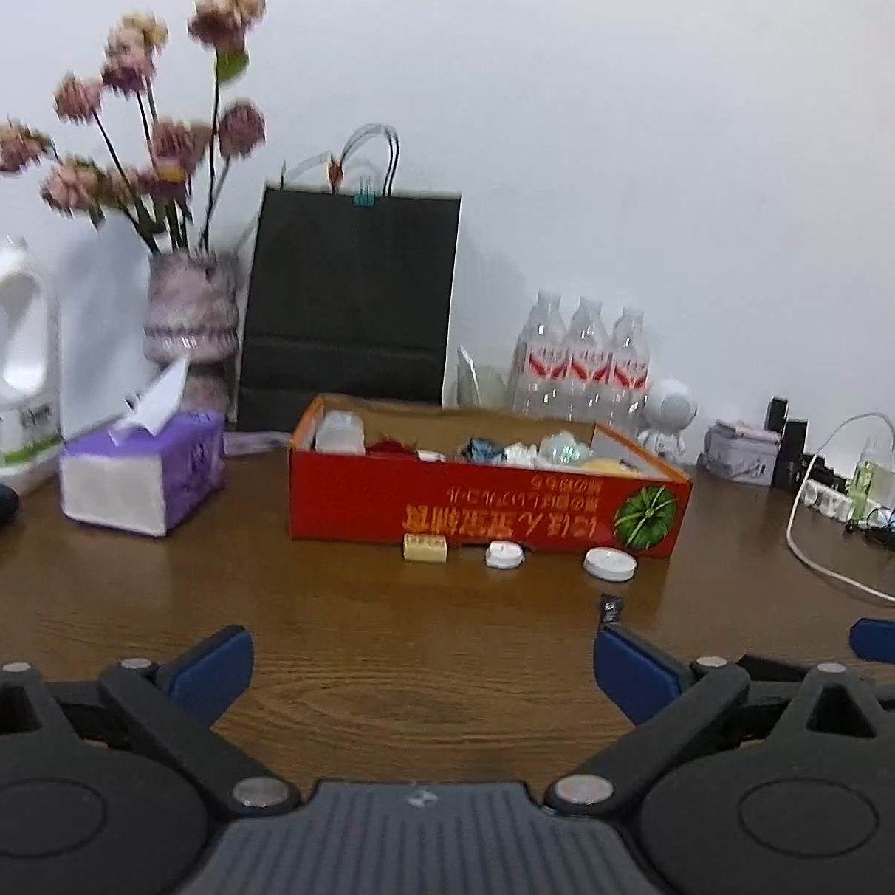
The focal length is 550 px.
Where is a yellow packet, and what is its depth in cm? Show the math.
Position in the image: (424, 549)
Opposite edges: (402, 547), (448, 549)
Span in the image = √((448 − 402)² + (549 − 547)²) = 46 px
True span ≈ 3.4 cm
Depth = focal length × true span ÷ span in the image = 550 × 3.4 ÷ 46 = 40.7 cm
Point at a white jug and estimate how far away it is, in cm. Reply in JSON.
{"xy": [12, 370], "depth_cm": 41.3}
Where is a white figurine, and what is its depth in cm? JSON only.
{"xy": [667, 422], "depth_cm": 74.6}
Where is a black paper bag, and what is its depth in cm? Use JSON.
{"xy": [352, 311], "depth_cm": 64.5}
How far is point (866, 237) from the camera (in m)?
0.690
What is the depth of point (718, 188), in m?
0.684
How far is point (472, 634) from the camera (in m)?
0.319
